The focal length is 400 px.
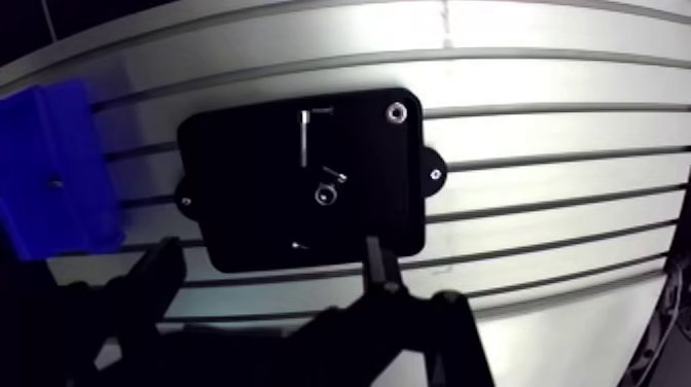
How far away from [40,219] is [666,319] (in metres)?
0.811

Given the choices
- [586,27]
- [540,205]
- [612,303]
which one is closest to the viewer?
[586,27]

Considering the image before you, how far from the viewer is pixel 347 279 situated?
15.28 inches

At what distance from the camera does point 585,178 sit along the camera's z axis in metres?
0.346

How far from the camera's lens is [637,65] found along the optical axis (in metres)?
0.292

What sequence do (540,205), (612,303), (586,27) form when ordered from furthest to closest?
(612,303)
(540,205)
(586,27)

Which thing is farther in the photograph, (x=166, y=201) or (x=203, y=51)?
(x=166, y=201)

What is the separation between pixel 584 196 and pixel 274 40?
335mm

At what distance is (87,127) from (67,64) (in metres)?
0.069

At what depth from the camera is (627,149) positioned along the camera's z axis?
0.336m

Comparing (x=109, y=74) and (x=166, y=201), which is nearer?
(x=109, y=74)

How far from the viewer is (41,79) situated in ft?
0.954

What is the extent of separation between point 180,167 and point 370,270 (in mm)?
256

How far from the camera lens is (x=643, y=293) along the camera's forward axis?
40.4 cm

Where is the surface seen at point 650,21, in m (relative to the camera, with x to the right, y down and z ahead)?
(0.308, -0.183, 0.271)

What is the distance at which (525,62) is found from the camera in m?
0.297

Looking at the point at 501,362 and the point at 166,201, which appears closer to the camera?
the point at 166,201

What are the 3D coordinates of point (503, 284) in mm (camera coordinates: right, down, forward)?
(177, 88, 399)

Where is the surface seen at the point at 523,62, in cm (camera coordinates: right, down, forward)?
(15.7, -12.2, 29.7)

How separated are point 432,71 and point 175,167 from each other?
0.784 ft

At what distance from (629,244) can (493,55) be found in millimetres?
295

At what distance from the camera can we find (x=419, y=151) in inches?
12.50

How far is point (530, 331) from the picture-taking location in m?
0.421
